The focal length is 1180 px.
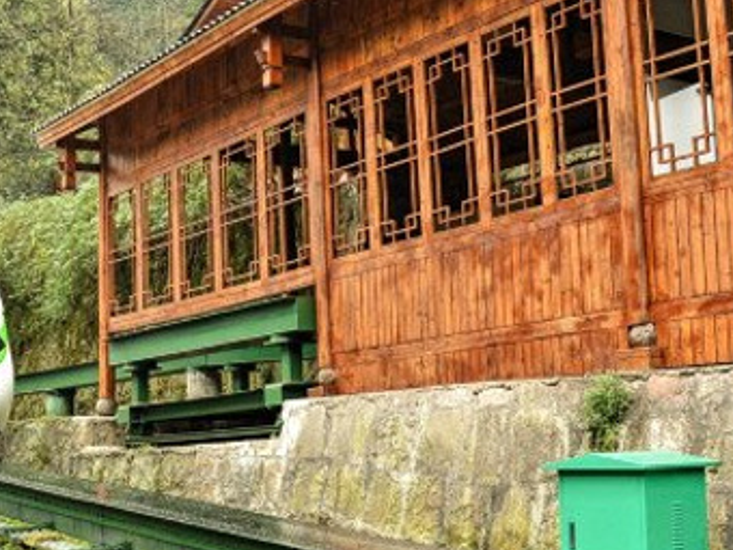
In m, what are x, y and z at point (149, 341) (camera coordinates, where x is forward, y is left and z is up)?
(14.12, 2.62, -0.81)

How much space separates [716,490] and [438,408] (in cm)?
259

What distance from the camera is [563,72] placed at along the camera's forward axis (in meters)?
12.5

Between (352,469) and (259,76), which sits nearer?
(352,469)

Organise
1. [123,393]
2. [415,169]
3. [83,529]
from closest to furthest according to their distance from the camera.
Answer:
[83,529], [415,169], [123,393]

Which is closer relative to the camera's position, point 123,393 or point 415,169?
point 415,169

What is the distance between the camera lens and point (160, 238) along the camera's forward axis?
16.2m

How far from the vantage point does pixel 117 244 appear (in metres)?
17.4

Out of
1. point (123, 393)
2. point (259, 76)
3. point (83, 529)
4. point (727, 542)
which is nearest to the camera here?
point (727, 542)

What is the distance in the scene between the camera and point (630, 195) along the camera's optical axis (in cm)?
800

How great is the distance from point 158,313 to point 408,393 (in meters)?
5.24

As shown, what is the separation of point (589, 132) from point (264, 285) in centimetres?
470

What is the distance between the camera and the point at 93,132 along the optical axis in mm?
16080

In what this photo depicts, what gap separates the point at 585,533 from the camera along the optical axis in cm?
610

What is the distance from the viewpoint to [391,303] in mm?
10208

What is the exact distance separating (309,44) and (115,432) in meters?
5.88

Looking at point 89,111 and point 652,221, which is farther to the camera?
point 89,111

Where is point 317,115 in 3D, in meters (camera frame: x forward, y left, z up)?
(11.33, 0.47, 1.52)

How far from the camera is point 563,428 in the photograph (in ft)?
26.2

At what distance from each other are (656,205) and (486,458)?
216cm

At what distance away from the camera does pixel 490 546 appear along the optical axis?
8277 mm

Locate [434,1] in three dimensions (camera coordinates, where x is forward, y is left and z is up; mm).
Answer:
(10013, -566, 2295)

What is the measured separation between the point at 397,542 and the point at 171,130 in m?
8.56
